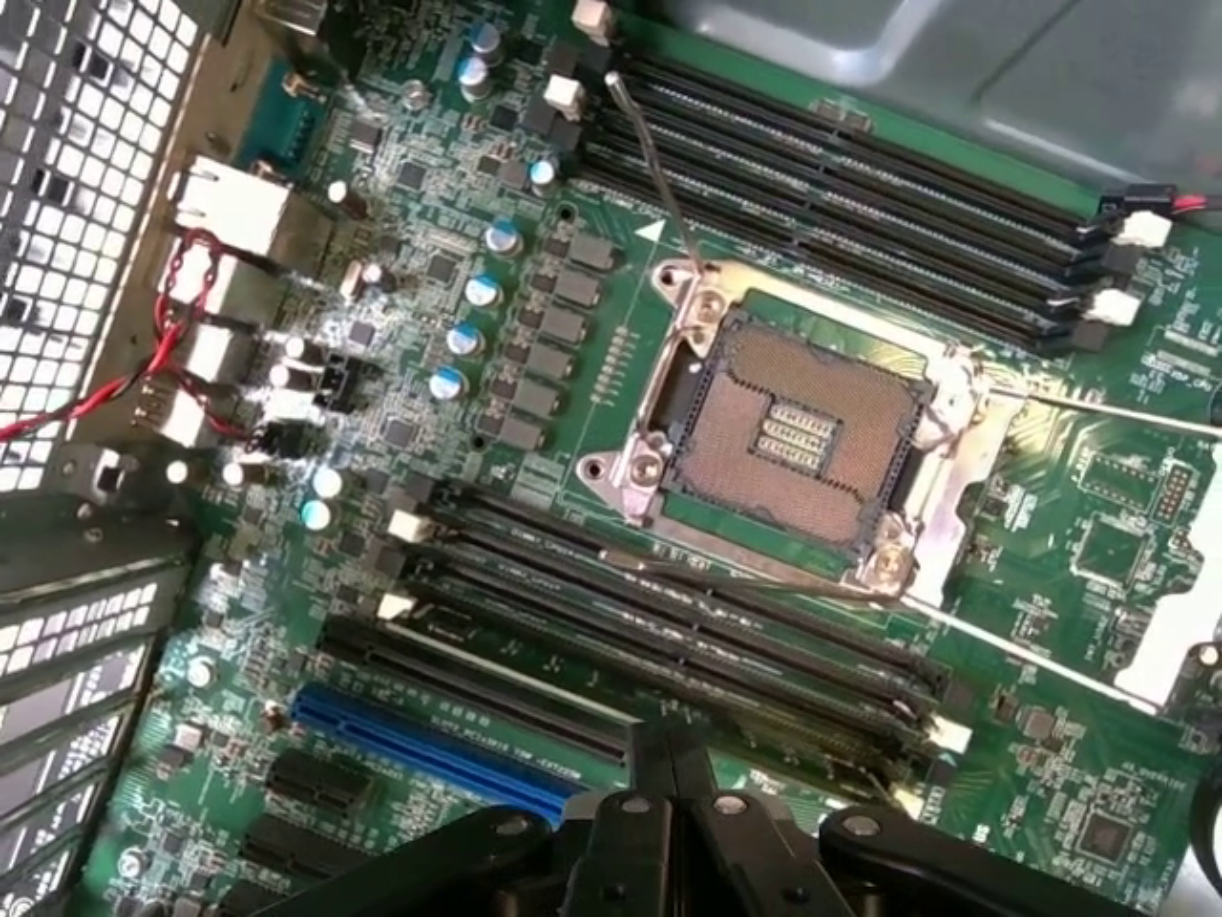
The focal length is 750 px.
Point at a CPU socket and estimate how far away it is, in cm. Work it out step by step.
Location: (846, 453)
Opposite edges: (649, 380), (959, 500)
Span in the image = √((959 - 649)² + (500 - 380)²) = 332 px
Real span ≈ 8.6 cm
Depth = focal length × real span / span in the image = 750 × 8.6 / 332 = 19.4 cm
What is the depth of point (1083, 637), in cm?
20.4
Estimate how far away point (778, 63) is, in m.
0.20
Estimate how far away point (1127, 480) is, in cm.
20.2
